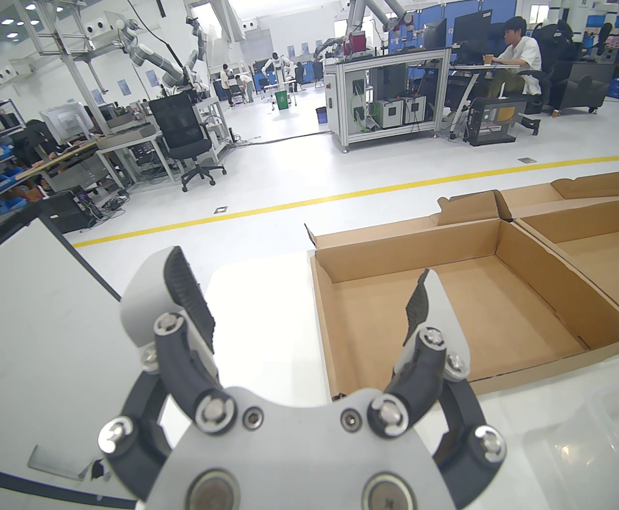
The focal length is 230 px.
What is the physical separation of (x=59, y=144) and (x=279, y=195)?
312.8 cm

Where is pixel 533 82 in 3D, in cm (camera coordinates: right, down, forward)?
(253.1, -192.7, 222.5)

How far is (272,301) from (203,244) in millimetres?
1657

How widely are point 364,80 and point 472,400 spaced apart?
3.209m

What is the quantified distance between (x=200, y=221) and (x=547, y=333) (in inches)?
91.80

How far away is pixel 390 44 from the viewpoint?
281.8 cm

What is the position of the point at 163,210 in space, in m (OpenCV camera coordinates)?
(-1.529, -0.530, 2.524)

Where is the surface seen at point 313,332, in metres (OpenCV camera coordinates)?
(0.019, 0.114, 0.355)

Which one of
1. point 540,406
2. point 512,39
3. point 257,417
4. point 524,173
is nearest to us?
point 257,417

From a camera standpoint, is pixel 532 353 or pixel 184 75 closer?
pixel 532 353

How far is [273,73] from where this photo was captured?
5541mm

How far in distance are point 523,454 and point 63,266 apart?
2.364 ft

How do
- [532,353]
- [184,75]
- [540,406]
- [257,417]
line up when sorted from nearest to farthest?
[257,417] → [540,406] → [532,353] → [184,75]

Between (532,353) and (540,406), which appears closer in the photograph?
(540,406)

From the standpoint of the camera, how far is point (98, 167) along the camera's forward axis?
10.309ft

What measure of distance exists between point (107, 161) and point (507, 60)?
511.3 cm

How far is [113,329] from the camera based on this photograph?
49.5 centimetres

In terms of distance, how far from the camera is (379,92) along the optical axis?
9.092ft

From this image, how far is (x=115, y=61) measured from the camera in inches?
127.71

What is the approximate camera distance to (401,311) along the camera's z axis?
336mm

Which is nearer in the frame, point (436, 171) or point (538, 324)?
point (538, 324)

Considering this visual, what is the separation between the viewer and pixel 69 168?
273.0cm

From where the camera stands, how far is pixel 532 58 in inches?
84.58
